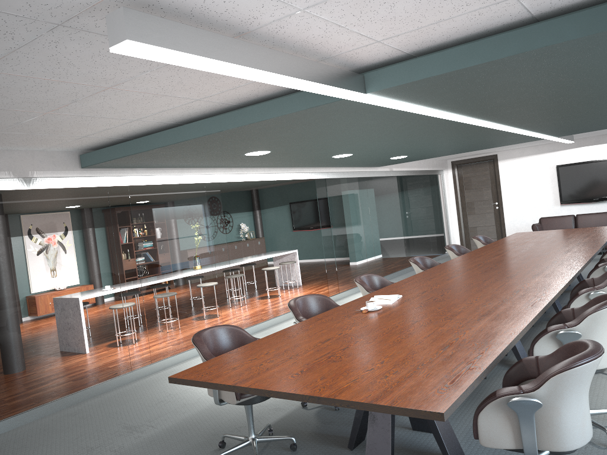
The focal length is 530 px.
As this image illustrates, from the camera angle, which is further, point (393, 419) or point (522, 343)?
point (522, 343)

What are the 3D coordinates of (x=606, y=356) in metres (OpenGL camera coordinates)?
(1.60, -0.68, -2.77)

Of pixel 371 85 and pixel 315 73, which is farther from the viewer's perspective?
pixel 371 85

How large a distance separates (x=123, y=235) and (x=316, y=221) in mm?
9443

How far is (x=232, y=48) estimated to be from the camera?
2.09m

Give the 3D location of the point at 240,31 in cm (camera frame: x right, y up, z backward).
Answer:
(-26, 82, -219)

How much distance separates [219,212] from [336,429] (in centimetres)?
339

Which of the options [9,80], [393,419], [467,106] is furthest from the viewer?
[467,106]

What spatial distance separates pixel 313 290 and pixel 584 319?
266 inches

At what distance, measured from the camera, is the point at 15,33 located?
1.93 metres

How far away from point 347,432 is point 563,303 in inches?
152

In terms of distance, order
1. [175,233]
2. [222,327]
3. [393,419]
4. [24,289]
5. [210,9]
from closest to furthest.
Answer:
[210,9] → [393,419] → [222,327] → [24,289] → [175,233]

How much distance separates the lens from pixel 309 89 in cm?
262

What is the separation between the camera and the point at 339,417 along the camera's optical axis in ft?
11.7

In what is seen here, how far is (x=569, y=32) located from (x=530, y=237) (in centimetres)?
501

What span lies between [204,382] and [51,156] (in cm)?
300

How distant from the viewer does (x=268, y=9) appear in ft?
6.55

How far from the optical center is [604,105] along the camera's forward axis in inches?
185

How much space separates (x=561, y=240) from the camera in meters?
6.22

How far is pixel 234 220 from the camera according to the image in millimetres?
14832

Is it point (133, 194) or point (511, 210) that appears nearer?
point (133, 194)

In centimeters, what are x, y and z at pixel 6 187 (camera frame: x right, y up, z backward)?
(-239, 32, -422)

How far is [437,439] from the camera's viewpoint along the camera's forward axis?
2.74 metres
